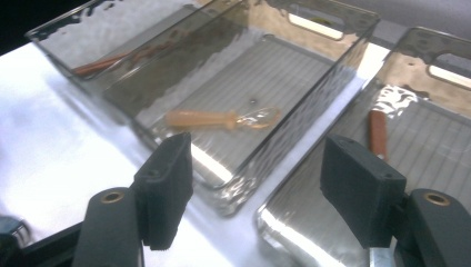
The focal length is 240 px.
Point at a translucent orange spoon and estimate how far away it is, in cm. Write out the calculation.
Position in the image: (260, 119)
Opposite edges: (166, 121), (278, 117)
Apparent size = sqrt((278 - 166)**2 + (121 - 117)**2) = 112 px
Physical size ~ 13.2 cm
Depth = focal length * physical size / apparent size = 240 * 13.2 / 112 = 28.3 cm
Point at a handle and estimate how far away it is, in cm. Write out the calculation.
Position in the image: (179, 118)
Opposite edges: (164, 118), (236, 120)
Apparent size = sqrt((236 - 164)**2 + (120 - 118)**2) = 72 px
Physical size ~ 8.3 cm
Depth = focal length * physical size / apparent size = 240 * 8.3 / 72 = 27.7 cm
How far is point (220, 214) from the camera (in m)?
0.223
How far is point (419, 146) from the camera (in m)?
0.248
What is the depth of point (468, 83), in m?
0.245
